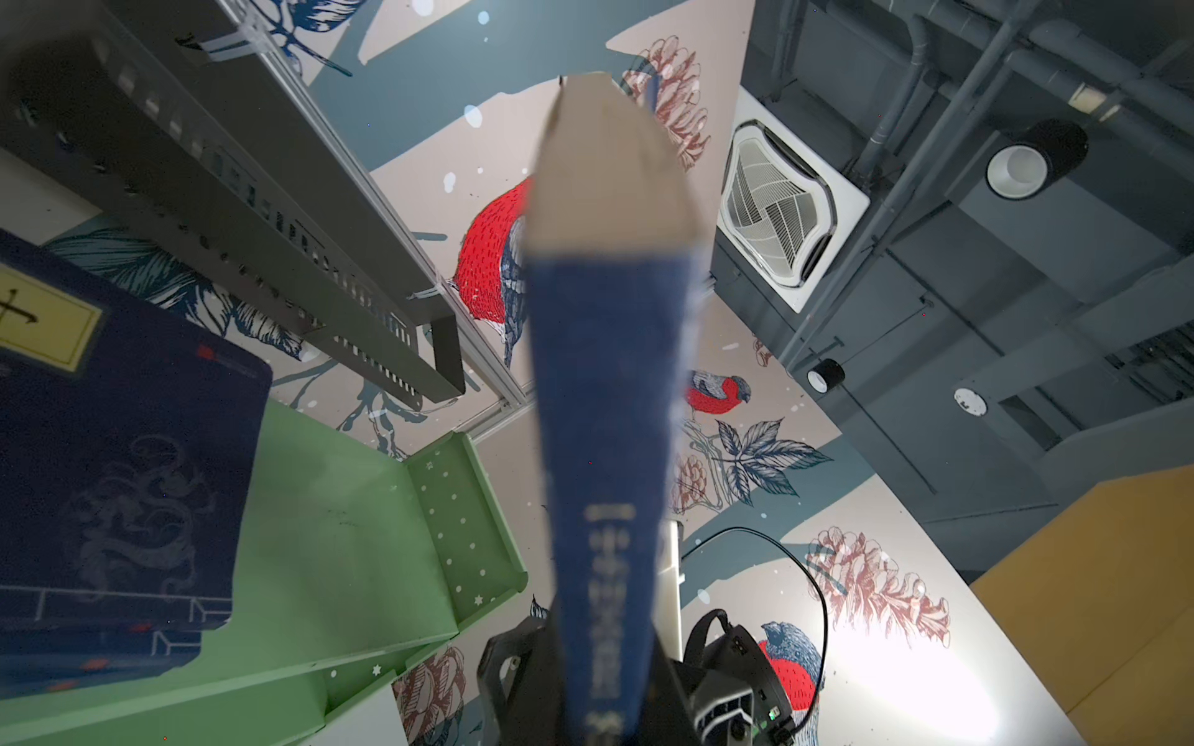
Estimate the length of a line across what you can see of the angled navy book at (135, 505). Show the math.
Physical span ~ 13.3 cm
Edge pixels: (135, 298), (135, 631)
Span in the image = 631 - 298 = 333 px
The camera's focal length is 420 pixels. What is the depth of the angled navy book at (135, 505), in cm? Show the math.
Distance = focal length * physical span / span in the image = 420 * 13.3 / 333 = 16.8 cm
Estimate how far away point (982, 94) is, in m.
1.427
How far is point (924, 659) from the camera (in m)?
0.682
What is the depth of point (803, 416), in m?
0.848
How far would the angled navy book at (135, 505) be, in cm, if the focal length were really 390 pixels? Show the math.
Distance = focal length * physical span / span in the image = 390 * 13.3 / 333 = 15.6 cm
